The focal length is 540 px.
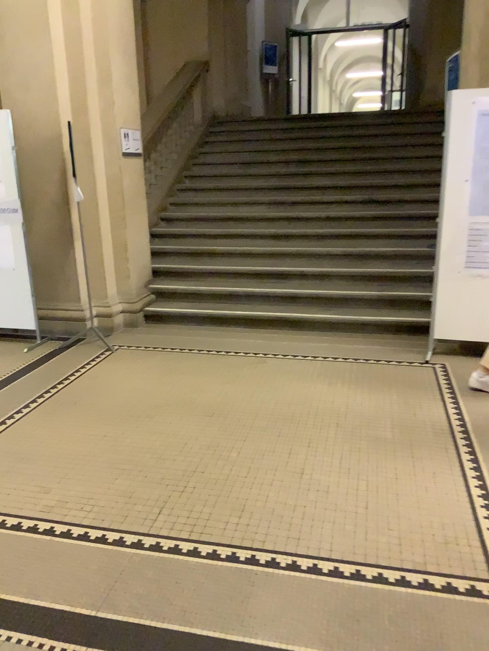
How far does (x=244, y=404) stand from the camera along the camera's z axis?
3.47 m

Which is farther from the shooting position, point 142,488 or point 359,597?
point 142,488

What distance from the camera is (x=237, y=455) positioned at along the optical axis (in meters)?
2.85

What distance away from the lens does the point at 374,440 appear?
297 centimetres

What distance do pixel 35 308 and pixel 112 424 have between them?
2124mm

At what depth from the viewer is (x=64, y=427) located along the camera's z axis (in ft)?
10.5

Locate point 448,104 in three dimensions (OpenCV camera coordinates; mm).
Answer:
(1469, -1538, 3896)

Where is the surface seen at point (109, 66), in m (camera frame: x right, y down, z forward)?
(-1.20, -2.27, 4.88)

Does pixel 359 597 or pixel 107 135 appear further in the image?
pixel 107 135

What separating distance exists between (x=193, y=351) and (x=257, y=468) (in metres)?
1.90

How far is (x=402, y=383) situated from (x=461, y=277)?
988 millimetres

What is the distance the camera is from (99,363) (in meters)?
4.24

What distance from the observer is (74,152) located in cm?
472

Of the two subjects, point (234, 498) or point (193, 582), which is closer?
point (193, 582)

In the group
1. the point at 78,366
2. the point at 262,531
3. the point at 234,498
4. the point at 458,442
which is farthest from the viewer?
the point at 78,366

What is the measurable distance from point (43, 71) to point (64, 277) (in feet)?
5.64

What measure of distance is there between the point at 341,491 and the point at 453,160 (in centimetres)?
260

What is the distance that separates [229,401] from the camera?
3516 mm

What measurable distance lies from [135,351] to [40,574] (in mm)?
2568

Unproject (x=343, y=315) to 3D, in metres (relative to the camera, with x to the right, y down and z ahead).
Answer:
(0.92, -0.03, 4.97)

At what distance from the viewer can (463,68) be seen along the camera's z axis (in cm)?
420

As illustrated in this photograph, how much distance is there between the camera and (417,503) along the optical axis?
2.40 m

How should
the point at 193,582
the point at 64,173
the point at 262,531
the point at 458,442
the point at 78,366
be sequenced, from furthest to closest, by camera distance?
1. the point at 64,173
2. the point at 78,366
3. the point at 458,442
4. the point at 262,531
5. the point at 193,582
